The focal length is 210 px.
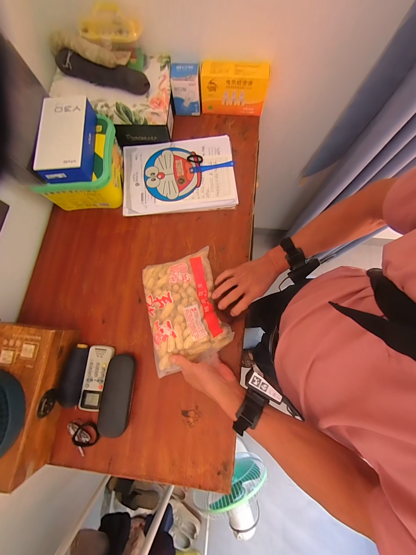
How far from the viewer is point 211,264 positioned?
0.532 meters

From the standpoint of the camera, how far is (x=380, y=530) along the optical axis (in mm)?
237

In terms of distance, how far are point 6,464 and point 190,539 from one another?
1208 millimetres

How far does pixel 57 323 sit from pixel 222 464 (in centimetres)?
48.5

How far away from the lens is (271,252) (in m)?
0.478

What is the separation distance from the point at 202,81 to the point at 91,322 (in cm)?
68.0

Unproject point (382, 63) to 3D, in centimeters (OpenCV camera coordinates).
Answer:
(41.9, -51.3, 51.0)

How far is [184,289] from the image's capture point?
1.526 ft

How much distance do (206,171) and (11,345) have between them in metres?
0.590

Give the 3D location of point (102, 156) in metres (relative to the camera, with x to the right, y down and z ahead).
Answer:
(-0.241, -0.278, 0.487)

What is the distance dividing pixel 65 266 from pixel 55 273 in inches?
1.19

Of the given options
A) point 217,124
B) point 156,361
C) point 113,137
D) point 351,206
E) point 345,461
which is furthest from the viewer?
point 217,124

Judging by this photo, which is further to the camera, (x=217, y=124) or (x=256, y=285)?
(x=217, y=124)

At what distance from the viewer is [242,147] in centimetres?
61.0

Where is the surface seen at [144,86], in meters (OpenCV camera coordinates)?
(-0.150, -0.447, 0.499)

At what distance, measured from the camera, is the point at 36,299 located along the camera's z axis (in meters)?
0.536

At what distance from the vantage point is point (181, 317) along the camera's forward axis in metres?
0.450

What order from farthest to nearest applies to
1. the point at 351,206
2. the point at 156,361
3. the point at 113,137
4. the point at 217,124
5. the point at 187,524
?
the point at 187,524 → the point at 217,124 → the point at 113,137 → the point at 156,361 → the point at 351,206

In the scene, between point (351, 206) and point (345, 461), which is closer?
point (345, 461)

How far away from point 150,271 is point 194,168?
31.5cm

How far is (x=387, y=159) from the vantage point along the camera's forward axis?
602 millimetres

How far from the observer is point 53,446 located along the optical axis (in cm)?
45.2

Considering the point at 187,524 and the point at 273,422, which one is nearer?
the point at 273,422
